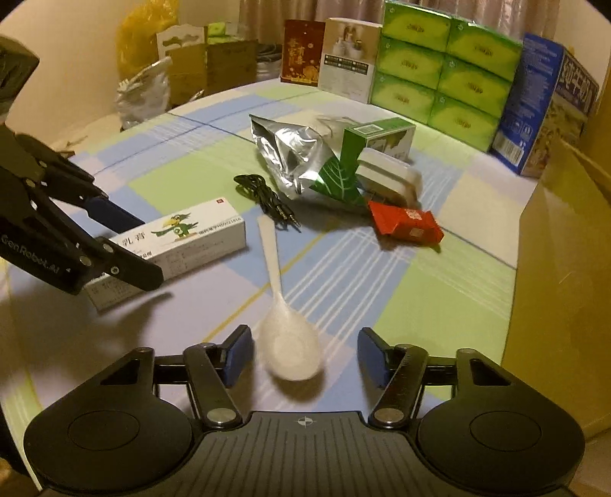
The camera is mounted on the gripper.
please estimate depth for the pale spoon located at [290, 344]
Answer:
14.5 cm
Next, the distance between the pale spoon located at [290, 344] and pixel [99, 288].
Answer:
13.1 cm
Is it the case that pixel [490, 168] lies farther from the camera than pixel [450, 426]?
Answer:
Yes
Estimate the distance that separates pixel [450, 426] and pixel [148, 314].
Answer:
18.0 cm
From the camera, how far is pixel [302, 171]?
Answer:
24.4 cm
